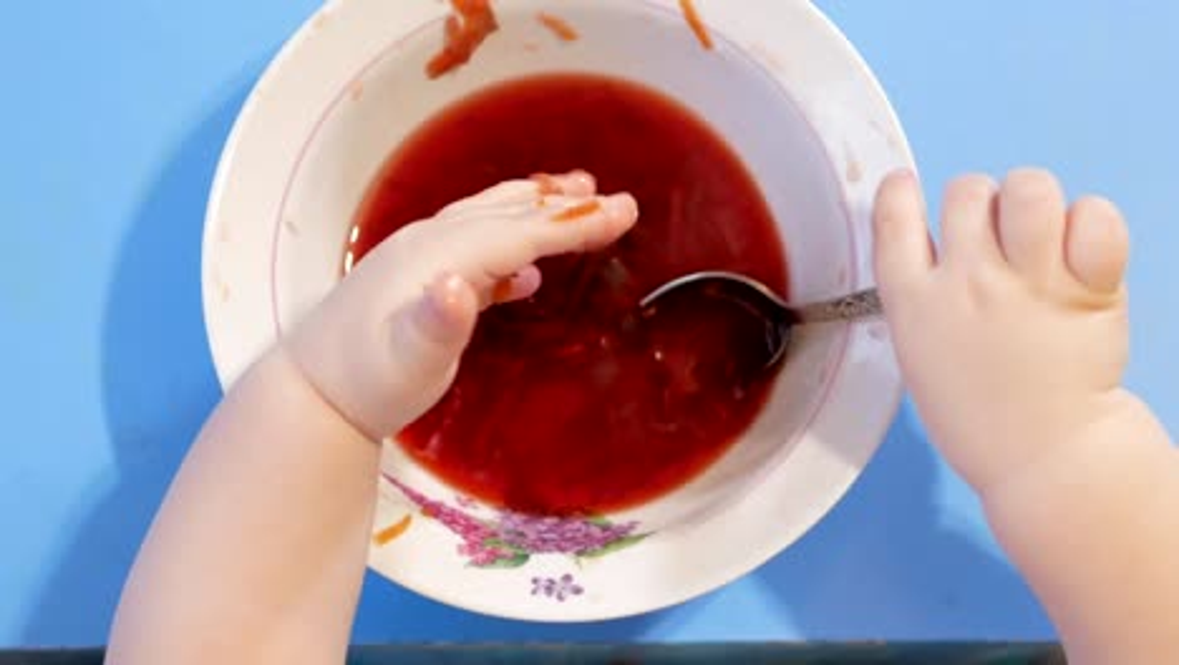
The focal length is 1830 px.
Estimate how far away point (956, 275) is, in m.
0.54
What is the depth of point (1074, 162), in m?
0.63
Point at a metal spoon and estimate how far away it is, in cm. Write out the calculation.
Pixel: (764, 306)
Edge pixels: (643, 298), (880, 313)
Apparent size = sqrt((880 - 643)^2 + (313 - 298)^2) = 237 px
True size: about 7.8 cm
Depth = focal length * true size / apparent size = 1830 * 7.8 / 237 = 60.2 cm
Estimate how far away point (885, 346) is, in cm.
55.4
